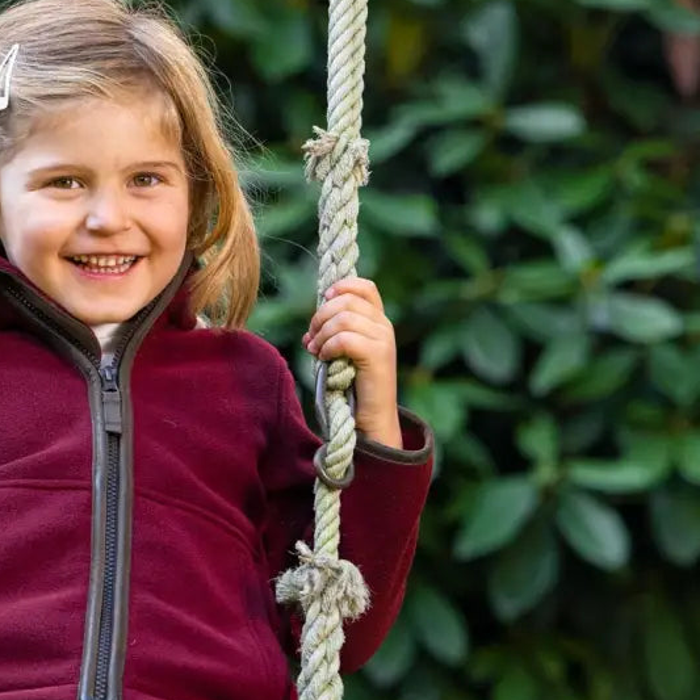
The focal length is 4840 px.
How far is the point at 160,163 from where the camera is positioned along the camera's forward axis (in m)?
4.25

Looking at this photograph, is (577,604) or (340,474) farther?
(577,604)

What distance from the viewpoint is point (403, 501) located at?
4.30m

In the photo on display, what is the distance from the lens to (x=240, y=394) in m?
4.40

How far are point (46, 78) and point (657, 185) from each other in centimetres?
283

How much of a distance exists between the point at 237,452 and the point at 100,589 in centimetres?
35

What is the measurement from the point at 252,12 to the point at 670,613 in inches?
42.9

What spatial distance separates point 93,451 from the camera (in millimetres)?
4159

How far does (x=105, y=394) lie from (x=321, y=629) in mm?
285

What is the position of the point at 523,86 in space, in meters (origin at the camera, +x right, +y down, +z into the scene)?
(0.26, -0.40, 7.30)

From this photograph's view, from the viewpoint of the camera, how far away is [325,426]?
420 centimetres

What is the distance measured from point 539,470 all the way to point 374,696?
0.39 m

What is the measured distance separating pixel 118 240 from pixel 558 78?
324cm

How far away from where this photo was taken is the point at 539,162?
7084mm

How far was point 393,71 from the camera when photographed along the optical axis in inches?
281

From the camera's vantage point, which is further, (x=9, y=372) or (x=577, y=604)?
(x=577, y=604)

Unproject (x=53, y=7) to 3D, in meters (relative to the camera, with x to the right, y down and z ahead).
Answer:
(-0.27, -0.31, 4.44)

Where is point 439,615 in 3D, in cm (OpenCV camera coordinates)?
(12, 36, 657)

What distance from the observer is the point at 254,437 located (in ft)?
14.4

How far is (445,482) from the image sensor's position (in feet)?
22.0

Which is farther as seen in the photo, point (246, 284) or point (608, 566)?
point (608, 566)
